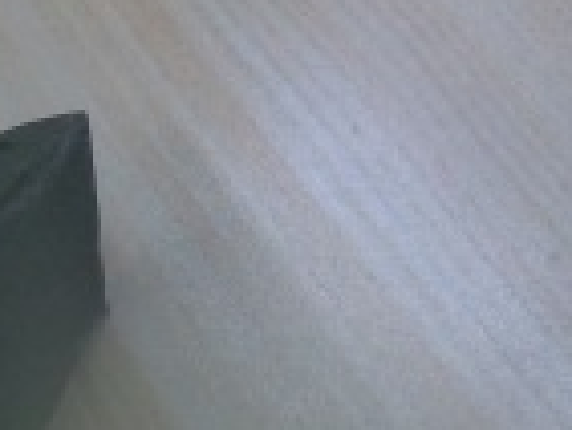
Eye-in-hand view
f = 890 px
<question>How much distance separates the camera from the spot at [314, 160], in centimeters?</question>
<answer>Roughly 11.2 centimeters from the viewpoint.</answer>
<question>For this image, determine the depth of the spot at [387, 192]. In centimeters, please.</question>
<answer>11.0 centimeters, roughly.</answer>
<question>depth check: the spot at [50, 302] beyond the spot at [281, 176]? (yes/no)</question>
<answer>No</answer>
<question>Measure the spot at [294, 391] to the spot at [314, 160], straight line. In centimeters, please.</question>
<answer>Approximately 2.9 centimeters.</answer>
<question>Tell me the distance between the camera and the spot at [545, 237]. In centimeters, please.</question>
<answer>Approximately 10.5 centimeters.</answer>
